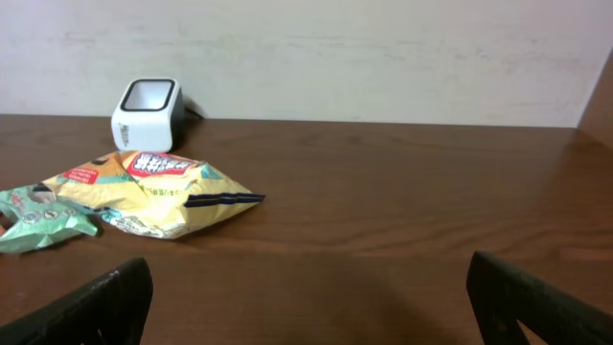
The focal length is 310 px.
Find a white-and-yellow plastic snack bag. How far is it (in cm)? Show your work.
Position in the image: (160, 195)
Edges: (49, 179), (247, 208)
Size in the image = sqrt((247 - 49)**2 + (208 - 179)**2) = 200 px
Real size ~ 22.4 cm
Depth = focal length * real size / size in the image = 310 * 22.4 / 200 = 34.7 cm
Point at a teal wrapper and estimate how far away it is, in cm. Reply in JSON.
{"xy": [48, 220], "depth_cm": 31.1}
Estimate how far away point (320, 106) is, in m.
0.600
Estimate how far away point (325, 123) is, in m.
0.612
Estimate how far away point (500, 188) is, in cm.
42.8
